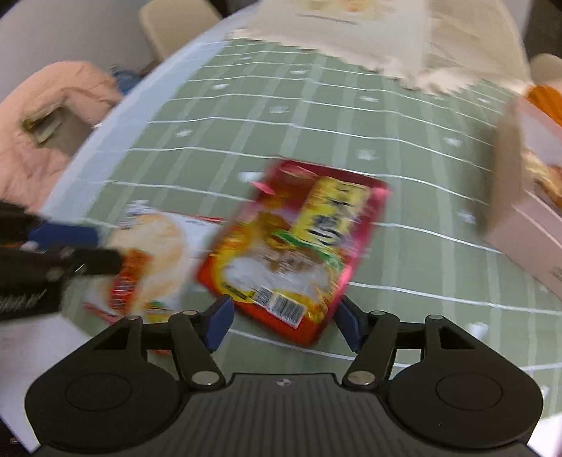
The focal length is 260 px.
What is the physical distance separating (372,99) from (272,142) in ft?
0.458

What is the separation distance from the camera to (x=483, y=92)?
29.8 centimetres

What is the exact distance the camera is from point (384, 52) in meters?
0.303

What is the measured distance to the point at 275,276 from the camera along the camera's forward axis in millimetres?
165

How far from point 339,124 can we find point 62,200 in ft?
1.118

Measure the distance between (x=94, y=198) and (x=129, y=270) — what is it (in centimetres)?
11.7

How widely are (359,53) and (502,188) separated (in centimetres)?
29.4

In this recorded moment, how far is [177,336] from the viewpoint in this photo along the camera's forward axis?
0.240 feet

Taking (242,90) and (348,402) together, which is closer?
(348,402)

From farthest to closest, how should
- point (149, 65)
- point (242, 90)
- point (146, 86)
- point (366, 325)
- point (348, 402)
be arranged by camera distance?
point (149, 65) → point (146, 86) → point (242, 90) → point (366, 325) → point (348, 402)

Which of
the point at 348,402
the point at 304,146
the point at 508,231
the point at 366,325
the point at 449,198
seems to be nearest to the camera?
the point at 348,402

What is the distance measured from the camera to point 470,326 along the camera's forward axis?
0.474ft

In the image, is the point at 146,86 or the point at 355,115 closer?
the point at 355,115

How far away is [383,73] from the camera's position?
0.304 meters

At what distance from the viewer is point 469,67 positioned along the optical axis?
1.136ft

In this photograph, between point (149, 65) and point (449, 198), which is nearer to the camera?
point (449, 198)

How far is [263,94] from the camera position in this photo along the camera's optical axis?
29.0 cm

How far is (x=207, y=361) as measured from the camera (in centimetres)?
6.2

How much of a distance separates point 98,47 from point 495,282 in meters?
2.345

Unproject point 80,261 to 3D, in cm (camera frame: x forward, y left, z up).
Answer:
(11.0, 10.6, -1.7)

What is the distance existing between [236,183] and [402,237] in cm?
14.3

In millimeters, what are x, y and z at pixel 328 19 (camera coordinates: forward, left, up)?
(330, -77, 346)

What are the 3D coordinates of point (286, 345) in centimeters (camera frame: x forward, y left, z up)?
(15.4, -0.4, -7.3)
